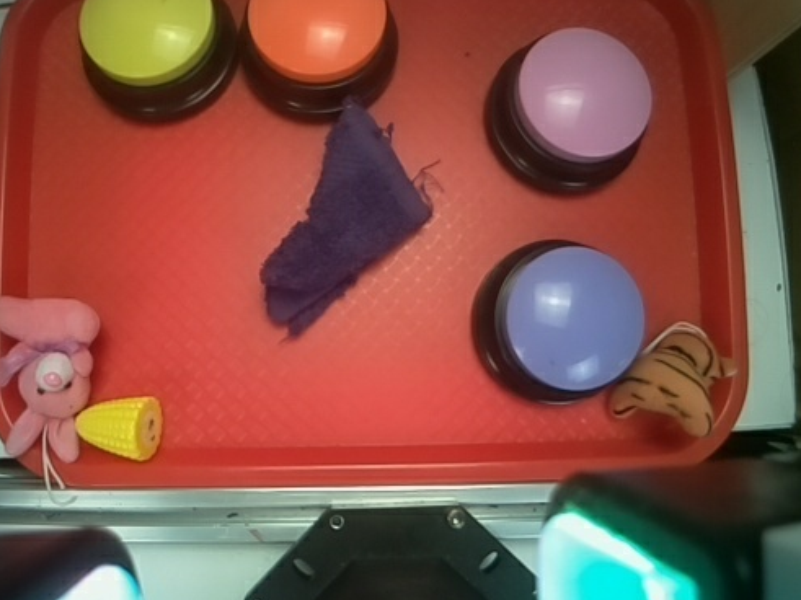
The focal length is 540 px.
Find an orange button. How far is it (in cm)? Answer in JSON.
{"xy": [318, 23], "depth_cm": 26.7}
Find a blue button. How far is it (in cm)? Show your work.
Position in the image: (568, 317)
Endpoints: (495, 318), (645, 318)
Span in the image = 645 − 495 = 150 px
True span ≈ 7.6 cm
Distance from the camera = focal length × true span ÷ span in the image = 540 × 7.6 ÷ 150 = 27.4 cm
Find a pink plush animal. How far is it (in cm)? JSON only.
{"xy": [44, 367], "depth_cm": 26.6}
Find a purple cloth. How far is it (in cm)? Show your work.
Position in the image: (340, 219)
Endpoints: (302, 332), (392, 149)
Span in the image = √((392 − 302)² + (332 − 149)²) = 204 px
True span ≈ 10.8 cm
Distance from the camera = focal length × true span ÷ span in the image = 540 × 10.8 ÷ 204 = 28.6 cm
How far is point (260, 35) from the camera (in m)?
0.27
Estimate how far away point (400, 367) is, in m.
0.29
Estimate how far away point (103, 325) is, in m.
0.29
